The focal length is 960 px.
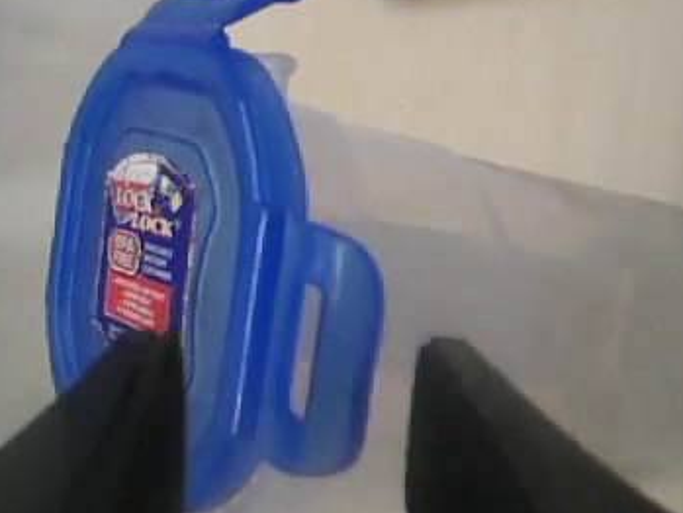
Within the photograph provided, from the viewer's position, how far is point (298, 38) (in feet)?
1.57

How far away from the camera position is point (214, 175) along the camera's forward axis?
5.48 inches

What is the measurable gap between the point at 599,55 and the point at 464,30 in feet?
0.23

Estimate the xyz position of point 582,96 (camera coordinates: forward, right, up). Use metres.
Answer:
(0.318, 0.079, 0.053)

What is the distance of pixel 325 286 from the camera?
135 mm

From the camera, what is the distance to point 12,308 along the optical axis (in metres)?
0.56

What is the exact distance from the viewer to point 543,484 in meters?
0.09

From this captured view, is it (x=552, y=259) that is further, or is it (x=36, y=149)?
(x=36, y=149)

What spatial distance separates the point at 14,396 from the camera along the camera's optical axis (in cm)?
56.8

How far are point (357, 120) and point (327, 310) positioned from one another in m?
0.30

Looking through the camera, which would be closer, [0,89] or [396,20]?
[396,20]

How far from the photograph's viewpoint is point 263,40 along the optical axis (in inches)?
20.05

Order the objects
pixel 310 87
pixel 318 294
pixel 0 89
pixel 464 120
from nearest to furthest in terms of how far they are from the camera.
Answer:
pixel 318 294 < pixel 464 120 < pixel 310 87 < pixel 0 89

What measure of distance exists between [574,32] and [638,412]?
16.6cm

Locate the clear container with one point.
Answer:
(597, 335)

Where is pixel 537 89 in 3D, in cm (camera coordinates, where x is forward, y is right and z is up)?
(33.5, 6.8, 5.8)

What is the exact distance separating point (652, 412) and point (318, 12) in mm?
312

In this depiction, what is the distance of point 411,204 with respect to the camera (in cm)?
16.0
